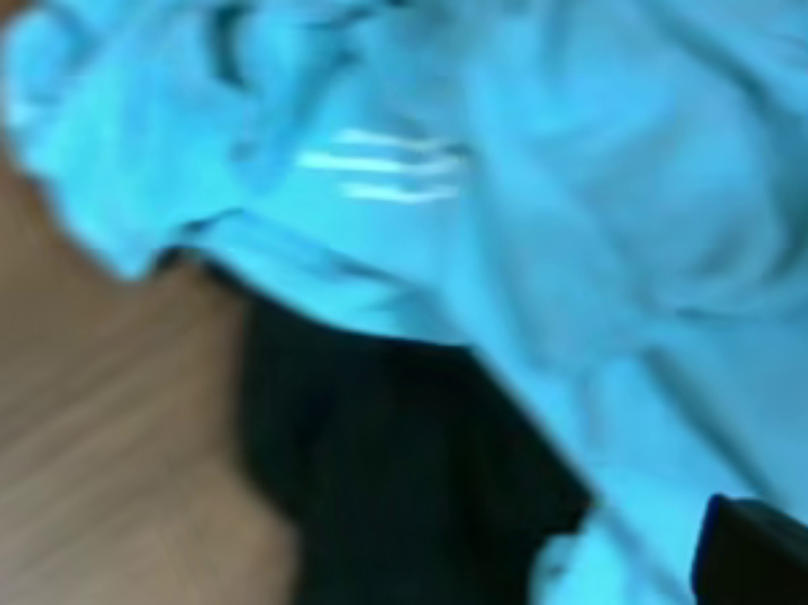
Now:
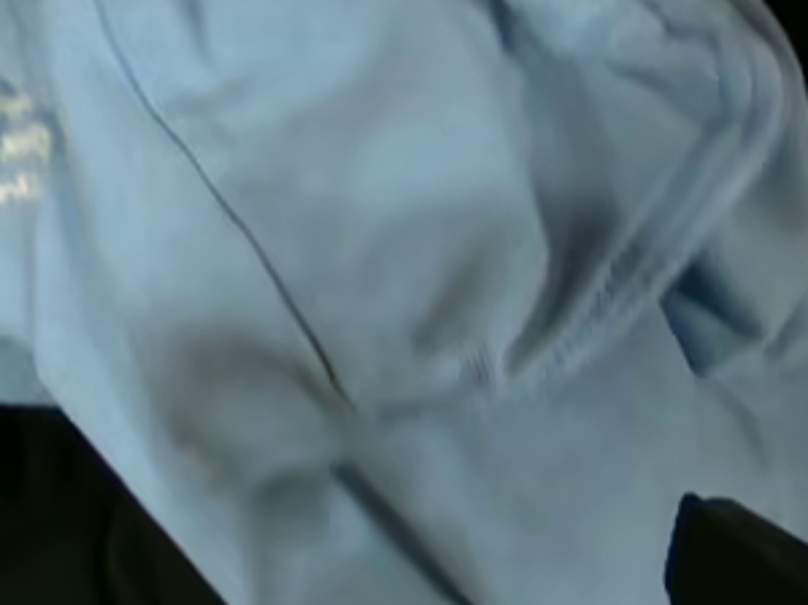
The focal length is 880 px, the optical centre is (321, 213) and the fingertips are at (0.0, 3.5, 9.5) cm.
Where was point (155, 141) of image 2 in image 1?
[532, 161]
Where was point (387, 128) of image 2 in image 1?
[675, 154]
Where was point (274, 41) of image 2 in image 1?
[603, 103]
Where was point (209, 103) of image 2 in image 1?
[566, 140]
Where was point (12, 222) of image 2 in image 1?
[428, 214]
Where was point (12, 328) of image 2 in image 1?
[426, 279]
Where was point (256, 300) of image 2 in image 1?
[590, 252]
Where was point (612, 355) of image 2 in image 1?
out of view
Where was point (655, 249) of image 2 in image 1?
out of view
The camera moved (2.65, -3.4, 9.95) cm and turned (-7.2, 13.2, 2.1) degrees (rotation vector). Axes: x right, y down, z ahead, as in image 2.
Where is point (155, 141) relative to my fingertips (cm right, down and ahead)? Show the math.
In image 1: (532, 161)
Lens distortion: small
Without the rotation = (532, 161) rotated by (7.2, -13.2, -2.1) degrees = (323, 47)
Parallax in x = 323 - 155 = 168 px
Pixels from centre = 323 - 321 = 2 px
Depth = (focal length * move right - pixels from centre * move ahead) / parallax = (880 * 2.65 - 2 * 9.95) / 168 = (2332 - 19.9) / 168 = 2312.1 / 168 = 13.8 cm
Right of the camera = (x - centre x) * depth / focal length = (155 - 321) * 13.8 / 880 = -2.6 cm
Down from the camera = (y - centre y) * depth / focal length = (141 - 213) * 13.8 / 880 = -1.1 cm
Offset = (right, down, depth) - fingertips = (-2.6, -1.1, 13.8) - (0.0, 3.5, 9.5) = (-2.6, -4.6, 4.3) cm
Is that point where the fingertips would close? no
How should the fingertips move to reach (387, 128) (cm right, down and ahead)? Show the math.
In image 1: (675, 154)
Lens distortion: small
Without the rotation = (675, 154) rotated by (7.2, -13.2, -2.1) degrees = (455, 39)
Parallax in y = 39 - 128 = -89 px
Pixels from centre = 39 - 213 = -174 px
Depth = (focal length * move down - pixels from centre * move ahead) / parallax = (880 * (-3.4) - (-174) * 9.95) / (-89) = (-2992 - (-1731.3)) / (-89) = -1260.7 / (-89) = 14.2 cm
Right of the camera = (x - centre x) * depth / focal length = (387 - 321) * 14.2 / 880 = 1.1 cm
Down from the camera = (y - centre y) * depth / focal length = (128 - 213) * 14.2 / 880 = -1.4 cm
Offset = (right, down, depth) - fingertips = (1.1, -1.4, 14.2) - (0.0, 3.5, 9.5) = (1.1, -4.9, 4.7) cm
Is that point where the fingertips would close? no
